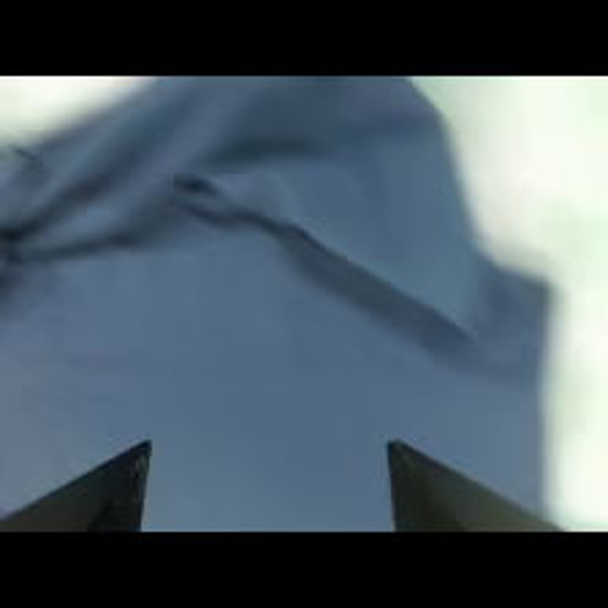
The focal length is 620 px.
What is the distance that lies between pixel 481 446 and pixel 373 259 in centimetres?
10.8

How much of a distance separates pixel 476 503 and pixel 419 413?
7.08 inches

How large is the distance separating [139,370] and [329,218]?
0.144 meters

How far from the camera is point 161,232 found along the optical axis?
14.86 inches

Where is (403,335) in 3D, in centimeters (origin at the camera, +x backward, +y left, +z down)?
(-32.0, -7.2, -0.1)

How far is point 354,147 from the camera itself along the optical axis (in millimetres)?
313

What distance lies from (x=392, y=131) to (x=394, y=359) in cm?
11.4

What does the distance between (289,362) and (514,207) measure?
0.463 feet

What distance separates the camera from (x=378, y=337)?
1.073ft

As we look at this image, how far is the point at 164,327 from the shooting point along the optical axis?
37.5 centimetres

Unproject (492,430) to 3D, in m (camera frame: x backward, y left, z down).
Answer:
(-0.305, -0.112, 0.045)

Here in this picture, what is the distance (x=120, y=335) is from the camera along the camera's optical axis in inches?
14.95

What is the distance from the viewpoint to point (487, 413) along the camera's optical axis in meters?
0.305

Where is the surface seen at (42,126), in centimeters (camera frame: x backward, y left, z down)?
(-40.0, 14.2, -13.6)

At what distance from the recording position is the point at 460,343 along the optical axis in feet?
1.005

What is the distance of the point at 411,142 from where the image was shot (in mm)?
297

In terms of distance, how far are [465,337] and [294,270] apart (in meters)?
0.098

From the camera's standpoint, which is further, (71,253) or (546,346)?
(71,253)

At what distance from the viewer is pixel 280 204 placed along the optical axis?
0.335 metres

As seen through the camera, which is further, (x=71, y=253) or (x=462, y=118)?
(x=71, y=253)
